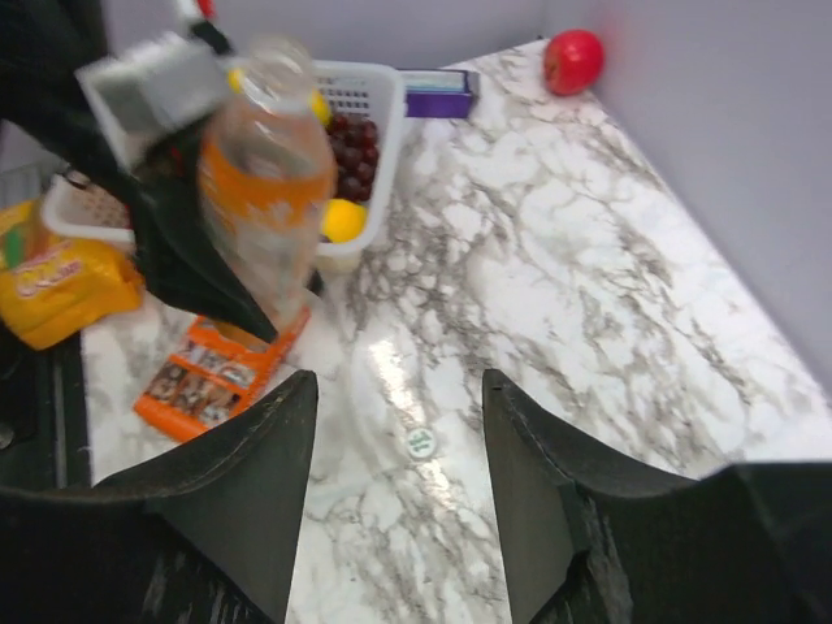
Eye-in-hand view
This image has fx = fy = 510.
[request] To get the orange bottle seen at column 267, row 195 sharp after focusing on the whitish cap seen at column 419, row 442, would the focus have to move farther out?
[reply] no
[request] In a re-render with exponential distance fog, which would show stronger contrast, the whitish cap seen at column 419, row 442 or the orange bottle seen at column 267, row 195?
[reply] the orange bottle
[request] If a sideways scanning beam hits the whitish cap seen at column 419, row 442 after the orange bottle seen at column 267, row 195, is it travelling toward the right or left?
[reply] right
[request] On a slide of this picture viewed from its reverse side, which way from the orange bottle seen at column 267, row 195 is the whitish cap seen at column 419, row 442, left or right?
[reply] left
